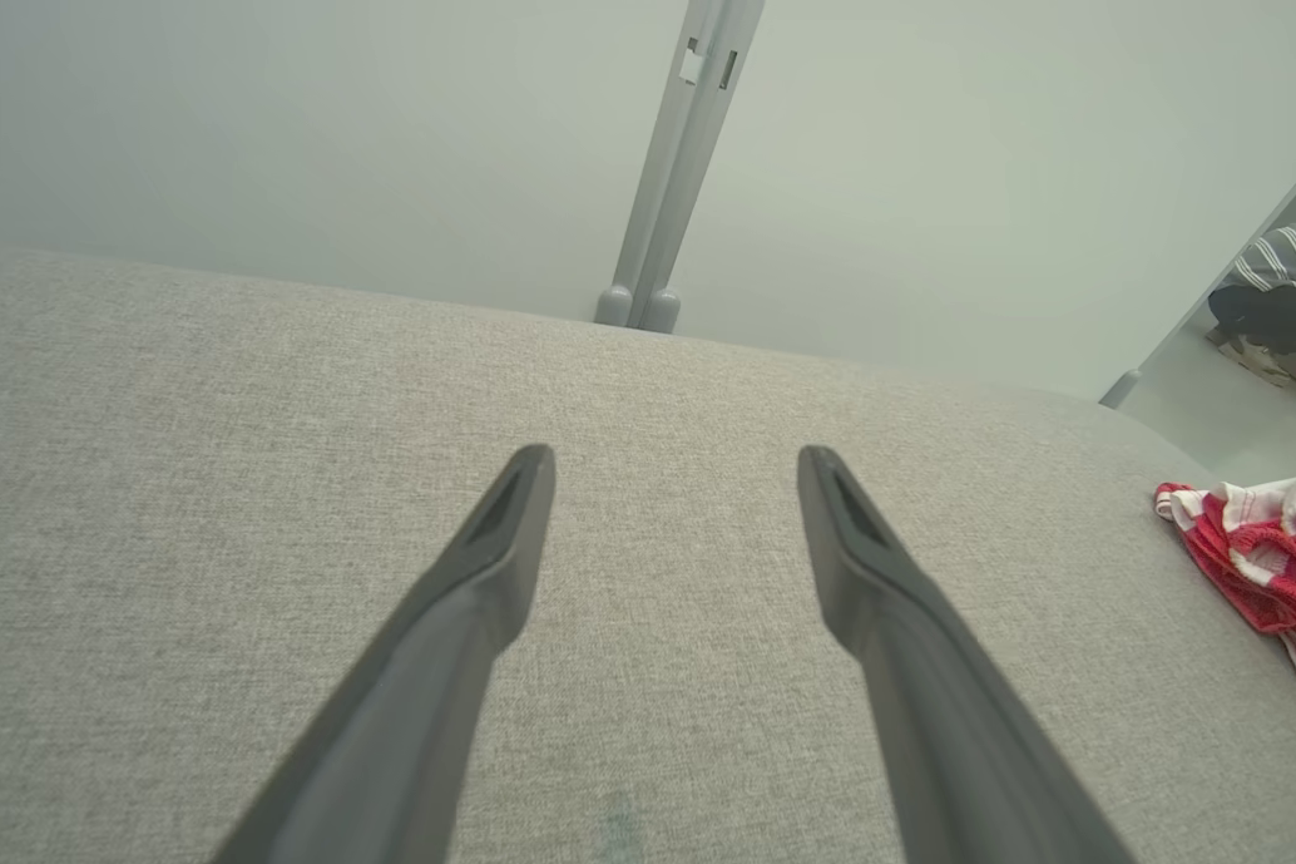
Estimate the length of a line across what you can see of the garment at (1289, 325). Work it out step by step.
Physical span ≈ 25.6 cm
Endpoints: (1289, 353), (1291, 288)
Apparent span = √((1291 - 1289)² + (353 - 288)²) = 65 px
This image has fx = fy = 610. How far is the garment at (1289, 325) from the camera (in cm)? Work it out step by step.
Distance = focal length × physical span / apparent span = 610 × 25.6 / 65 = 240.2 cm
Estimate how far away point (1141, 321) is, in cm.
98.3
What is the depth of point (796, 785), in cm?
17.8
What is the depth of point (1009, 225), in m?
0.784
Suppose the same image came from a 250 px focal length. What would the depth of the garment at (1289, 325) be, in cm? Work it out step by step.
Distance = focal length × physical span / apparent span = 250 × 25.6 / 65 = 98.5 cm
